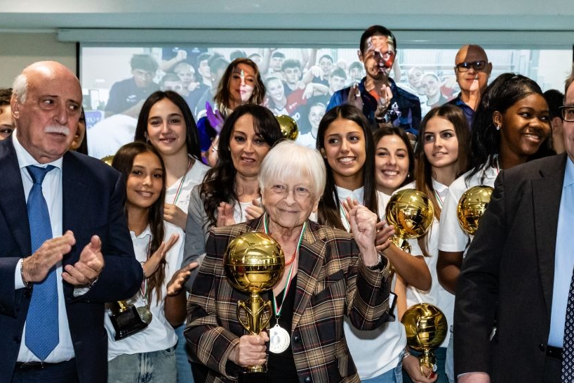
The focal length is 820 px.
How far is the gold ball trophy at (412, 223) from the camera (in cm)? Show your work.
Edge pixels: (405, 188), (405, 251)
True span ≈ 27.6 cm
Span in the image = 251 - 188 = 63 px
Distance from the camera = focal length * true span / span in the image = 820 * 27.6 / 63 = 359.2 cm
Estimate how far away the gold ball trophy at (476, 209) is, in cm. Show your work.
Edge pixels: (486, 185), (464, 232)
True span ≈ 22.1 cm
Span in the image = sqrt((486 - 464)^2 + (232 - 185)^2) = 52 px
Distance from the camera = focal length * true span / span in the image = 820 * 22.1 / 52 = 348.5 cm
